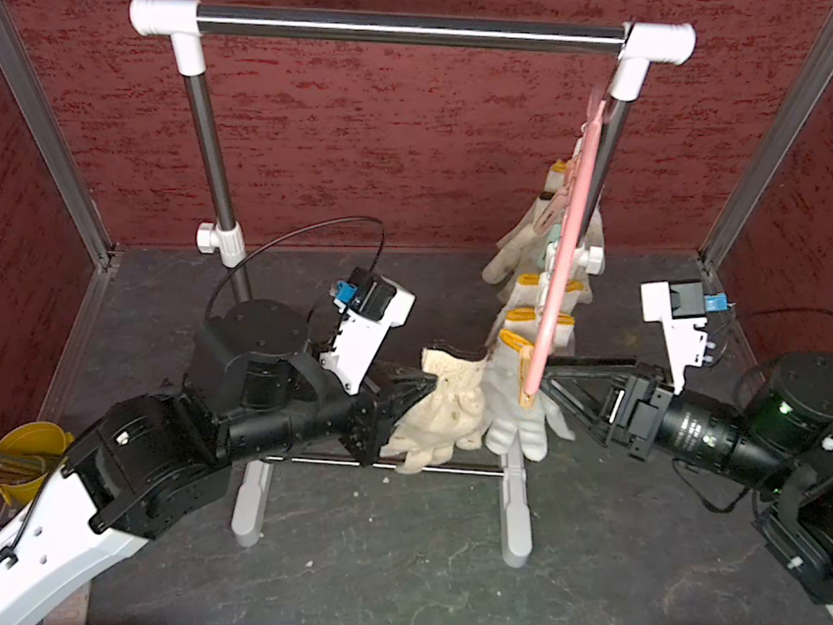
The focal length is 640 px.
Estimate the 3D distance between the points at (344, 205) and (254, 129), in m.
0.212
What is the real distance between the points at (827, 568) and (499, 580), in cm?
47.8
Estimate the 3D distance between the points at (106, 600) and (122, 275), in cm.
59.6
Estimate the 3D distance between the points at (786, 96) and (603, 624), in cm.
83.6
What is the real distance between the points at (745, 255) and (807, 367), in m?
0.829
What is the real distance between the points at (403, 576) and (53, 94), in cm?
89.9
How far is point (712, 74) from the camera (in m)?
0.979
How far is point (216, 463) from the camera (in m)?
0.429
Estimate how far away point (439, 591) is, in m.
0.842
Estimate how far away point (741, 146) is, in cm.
108.1
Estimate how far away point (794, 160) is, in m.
1.040
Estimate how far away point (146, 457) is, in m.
0.409
